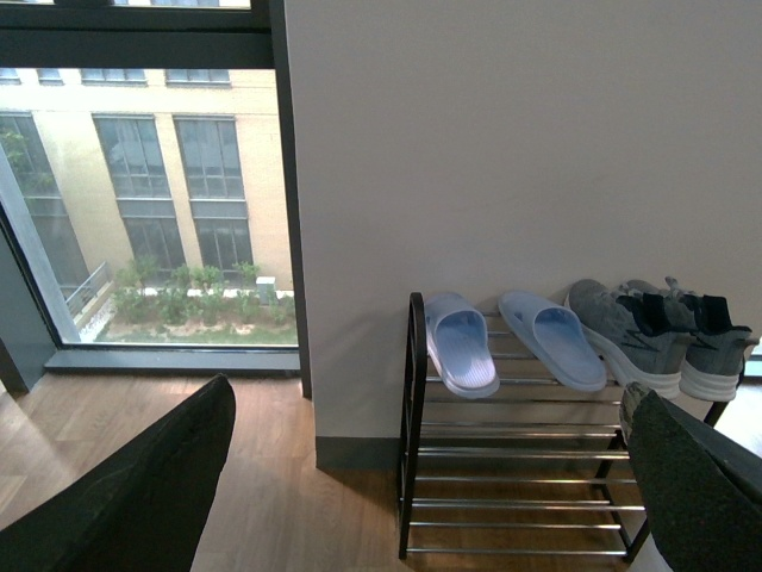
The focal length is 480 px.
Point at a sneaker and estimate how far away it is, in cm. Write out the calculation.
Position in the image: (628, 328)
Edge pixels: (615, 376), (634, 297)
Apparent size = √((634 - 615)² + (376 - 297)²) = 81 px
Physical size ≈ 11.4 cm
Depth = focal length × physical size / apparent size = 480 × 11.4 / 81 = 67.6 cm
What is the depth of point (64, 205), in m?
1.222
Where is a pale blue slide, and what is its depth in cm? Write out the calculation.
Position in the image: (456, 327)
Edge pixels: (428, 353), (486, 339)
Apparent size = √((486 - 428)² + (353 - 339)²) = 60 px
Physical size ≈ 8.8 cm
Depth = focal length × physical size / apparent size = 480 × 8.8 / 60 = 70.4 cm
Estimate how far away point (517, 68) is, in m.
0.588
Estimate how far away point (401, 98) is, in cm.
60.8
